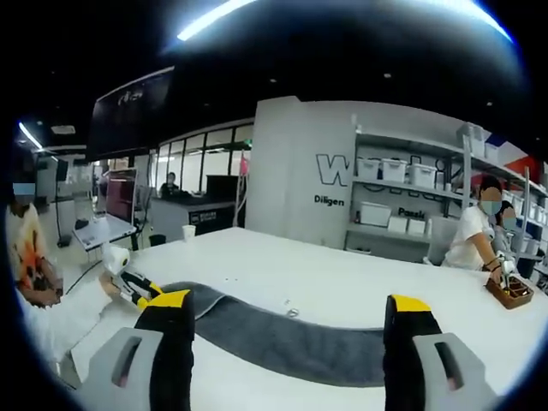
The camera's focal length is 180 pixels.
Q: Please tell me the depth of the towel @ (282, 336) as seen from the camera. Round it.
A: around 34 centimeters
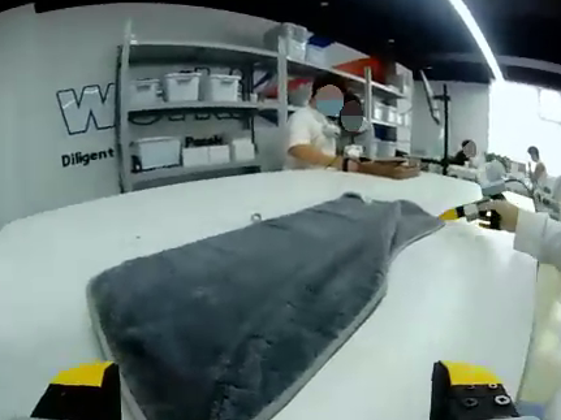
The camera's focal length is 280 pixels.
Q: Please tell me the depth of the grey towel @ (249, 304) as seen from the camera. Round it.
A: around 28 centimeters
